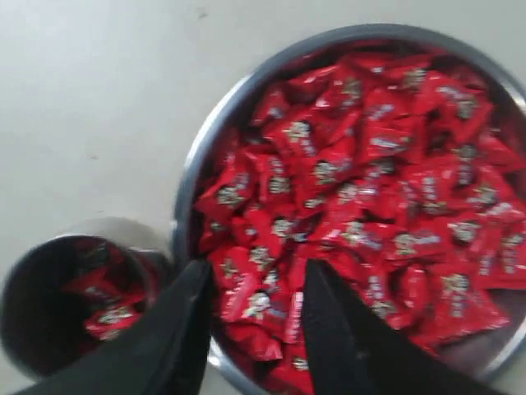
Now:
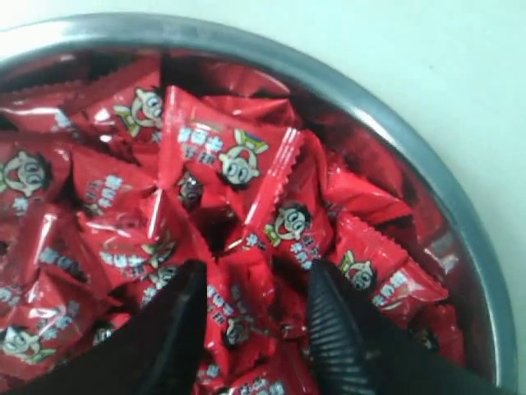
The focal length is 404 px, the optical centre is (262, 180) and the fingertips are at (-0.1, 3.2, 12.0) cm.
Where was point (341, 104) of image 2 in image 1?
[510, 92]
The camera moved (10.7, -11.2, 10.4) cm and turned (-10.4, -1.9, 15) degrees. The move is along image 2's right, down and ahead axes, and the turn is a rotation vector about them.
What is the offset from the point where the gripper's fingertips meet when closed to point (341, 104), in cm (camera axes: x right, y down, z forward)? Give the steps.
Match in image 1: (510, 92)
Lens distortion: small
Without the rotation = (510, 92) rotated by (10.4, 1.9, -15) degrees = (504, -62)
Parallax in y = -62 − 104 = -166 px
Pixels from centre = -62 − 180 = -242 px
Depth = (focal length × move down − pixels from centre × move ahead) ÷ parallax = (404 × (-11.2) − (-242) × 10.4) ÷ (-166) = (-4524.8 − (-2516.8)) ÷ (-166) = -2008 ÷ (-166) = 12.1 cm
Right of the camera = (x − centre x) × depth ÷ focal length = (341 − 262) × 12.1 ÷ 404 = 2.4 cm
Down from the camera = (y − centre y) × depth ÷ focal length = (104 − 180) × 12.1 ÷ 404 = -2.3 cm
Offset = (right, down, depth) − fingertips = (2.4, -2.3, 12.1) − (-0.1, 3.2, 12.0) = (2.5, -5.5, 0.1) cm
Would the fingertips close on that exact spot? no
